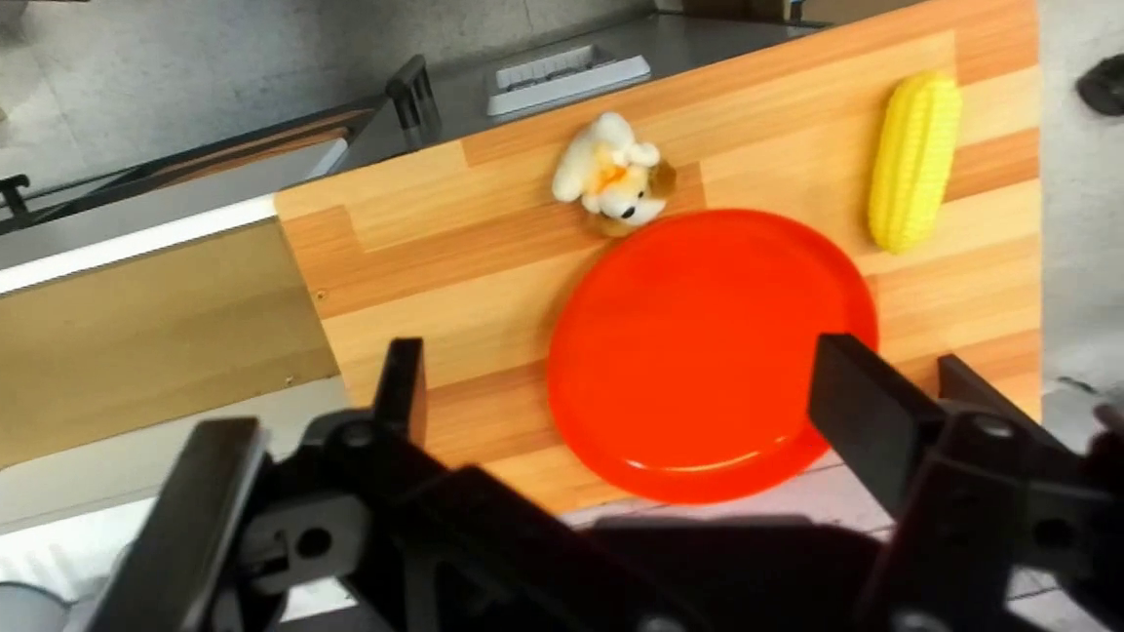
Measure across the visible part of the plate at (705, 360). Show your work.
Actual size ≈ 18.5 cm
Edges: (635, 493), (777, 215)
Size in pixels = √((777 − 635)² + (493 − 215)²) = 312 px
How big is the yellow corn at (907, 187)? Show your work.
Actual size ≈ 9.0 cm
Edges: (893, 253), (933, 70)
Size in pixels = √((933 − 893)² + (253 − 70)²) = 187 px
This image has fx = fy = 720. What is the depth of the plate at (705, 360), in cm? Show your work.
Depth = focal length × actual size ÷ size in pixels = 720 × 18.5 ÷ 312 = 42.7 cm
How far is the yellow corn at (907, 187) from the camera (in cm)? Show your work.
Depth = focal length × actual size ÷ size in pixels = 720 × 9.0 ÷ 187 = 34.7 cm
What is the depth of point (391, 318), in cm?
41.0
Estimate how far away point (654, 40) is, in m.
0.58
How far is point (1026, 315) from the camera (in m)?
0.41
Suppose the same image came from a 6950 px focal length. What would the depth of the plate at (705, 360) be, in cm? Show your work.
Depth = focal length × actual size ÷ size in pixels = 6950 × 18.5 ÷ 312 = 412.1 cm
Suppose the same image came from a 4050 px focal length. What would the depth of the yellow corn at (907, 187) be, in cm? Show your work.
Depth = focal length × actual size ÷ size in pixels = 4050 × 9.0 ÷ 187 = 194.9 cm
